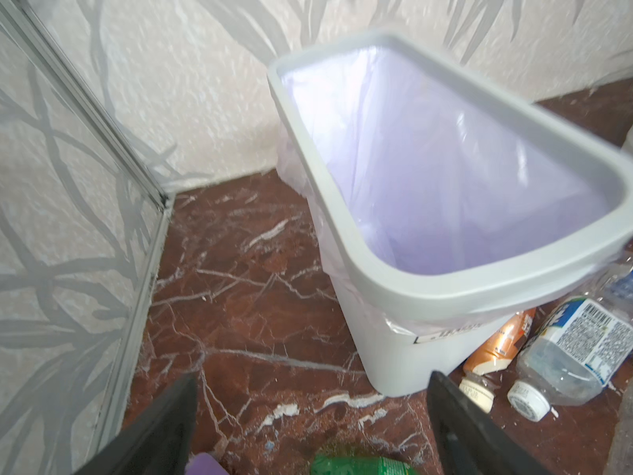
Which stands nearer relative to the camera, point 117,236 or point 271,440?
point 271,440

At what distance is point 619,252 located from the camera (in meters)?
0.117

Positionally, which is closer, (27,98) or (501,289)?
(501,289)

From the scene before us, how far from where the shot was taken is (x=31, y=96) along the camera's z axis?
401 mm

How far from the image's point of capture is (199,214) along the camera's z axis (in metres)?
0.567

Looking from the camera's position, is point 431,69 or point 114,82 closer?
point 431,69

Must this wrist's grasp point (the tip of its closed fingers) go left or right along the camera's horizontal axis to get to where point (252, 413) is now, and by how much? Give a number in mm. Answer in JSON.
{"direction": "left", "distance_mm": 79}

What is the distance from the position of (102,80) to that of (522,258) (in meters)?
0.654

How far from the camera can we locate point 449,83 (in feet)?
0.683

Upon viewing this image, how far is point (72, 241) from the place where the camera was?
0.425m

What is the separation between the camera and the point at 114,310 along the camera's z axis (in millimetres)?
475

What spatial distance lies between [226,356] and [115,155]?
18.10 inches

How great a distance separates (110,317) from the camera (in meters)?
0.465

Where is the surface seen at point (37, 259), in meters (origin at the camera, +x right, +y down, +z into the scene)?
(-0.393, 0.029, 0.366)

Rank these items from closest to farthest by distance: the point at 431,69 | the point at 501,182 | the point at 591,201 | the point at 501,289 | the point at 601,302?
the point at 501,289 → the point at 591,201 → the point at 501,182 → the point at 431,69 → the point at 601,302

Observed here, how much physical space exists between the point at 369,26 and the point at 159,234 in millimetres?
572

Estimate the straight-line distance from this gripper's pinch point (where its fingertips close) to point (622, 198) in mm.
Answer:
151

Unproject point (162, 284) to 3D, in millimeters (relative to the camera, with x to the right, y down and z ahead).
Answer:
(-277, 79, 473)

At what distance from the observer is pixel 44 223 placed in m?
0.385

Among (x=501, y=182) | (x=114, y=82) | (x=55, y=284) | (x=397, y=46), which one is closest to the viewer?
(x=501, y=182)

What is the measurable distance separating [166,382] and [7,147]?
373mm

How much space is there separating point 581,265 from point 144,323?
1.705 ft

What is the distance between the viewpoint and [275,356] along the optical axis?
37.2 cm

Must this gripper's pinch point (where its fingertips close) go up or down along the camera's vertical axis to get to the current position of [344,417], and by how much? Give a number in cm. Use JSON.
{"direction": "down", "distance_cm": 14.9}

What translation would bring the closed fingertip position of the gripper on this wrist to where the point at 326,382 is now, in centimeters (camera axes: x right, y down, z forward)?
(1.5, 12.4, 24.8)

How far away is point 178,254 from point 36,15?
0.400m

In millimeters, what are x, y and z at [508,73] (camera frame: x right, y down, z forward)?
(426, -341, 597)
